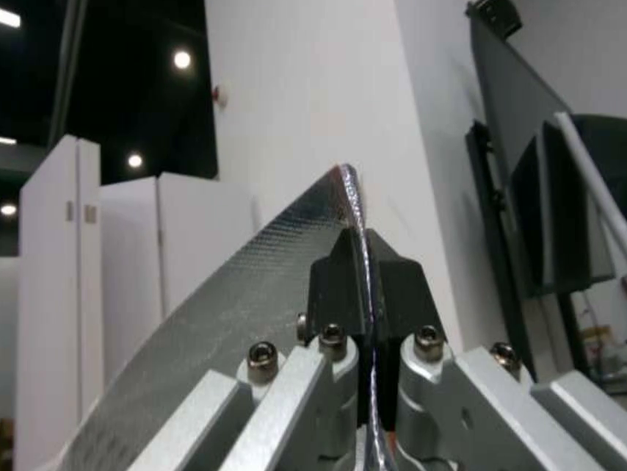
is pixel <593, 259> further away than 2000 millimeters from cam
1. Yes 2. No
2
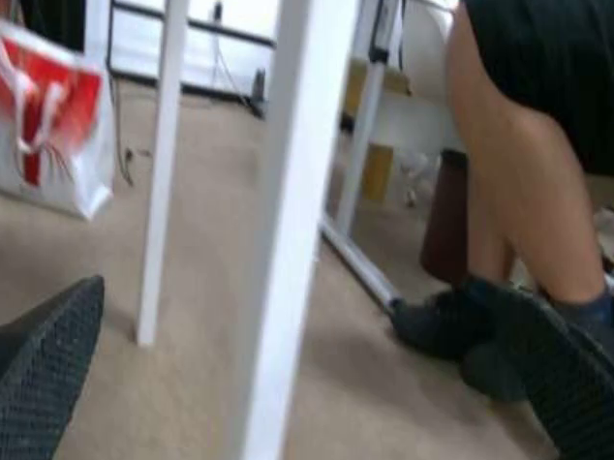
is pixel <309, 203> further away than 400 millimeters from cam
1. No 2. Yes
1
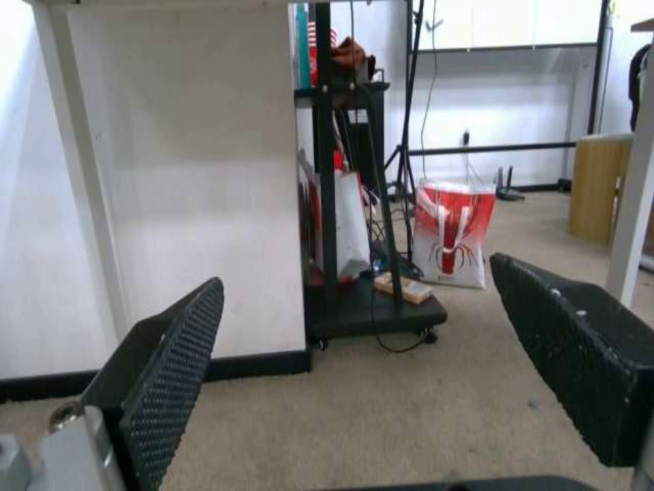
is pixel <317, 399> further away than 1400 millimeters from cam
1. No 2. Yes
1
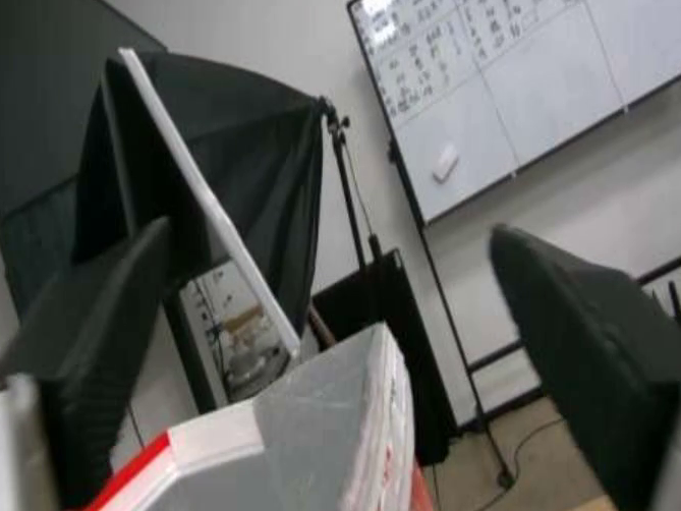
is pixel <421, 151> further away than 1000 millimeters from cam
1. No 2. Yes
2
